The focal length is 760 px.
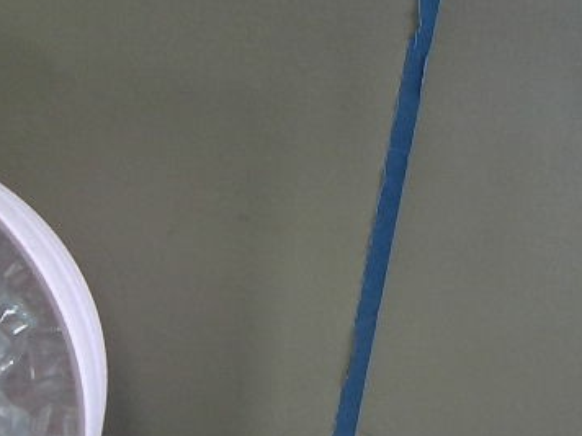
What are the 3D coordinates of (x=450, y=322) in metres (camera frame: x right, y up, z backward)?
(0.072, -0.048, -0.338)

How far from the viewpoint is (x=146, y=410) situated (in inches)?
14.15

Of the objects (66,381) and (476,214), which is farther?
(476,214)

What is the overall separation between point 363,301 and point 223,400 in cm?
7.9

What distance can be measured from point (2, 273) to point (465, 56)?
0.209m

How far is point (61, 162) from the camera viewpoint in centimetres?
35.1

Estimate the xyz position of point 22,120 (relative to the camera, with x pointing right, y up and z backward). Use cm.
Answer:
(-11.9, 4.4, -35.1)

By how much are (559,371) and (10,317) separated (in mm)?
232

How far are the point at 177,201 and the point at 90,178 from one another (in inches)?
1.58

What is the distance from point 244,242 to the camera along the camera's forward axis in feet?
1.133

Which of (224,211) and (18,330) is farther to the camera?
(224,211)

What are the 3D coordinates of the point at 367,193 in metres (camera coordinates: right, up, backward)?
(0.034, 0.011, -0.336)

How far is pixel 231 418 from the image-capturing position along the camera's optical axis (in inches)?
13.98

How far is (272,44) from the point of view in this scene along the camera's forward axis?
0.334 m

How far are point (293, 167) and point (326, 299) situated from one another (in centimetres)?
6.2

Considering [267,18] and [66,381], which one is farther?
[267,18]

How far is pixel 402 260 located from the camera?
0.338 m

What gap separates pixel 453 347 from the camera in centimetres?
33.9

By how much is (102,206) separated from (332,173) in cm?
10.5

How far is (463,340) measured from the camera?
0.339m

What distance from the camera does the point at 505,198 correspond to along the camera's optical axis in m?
0.329
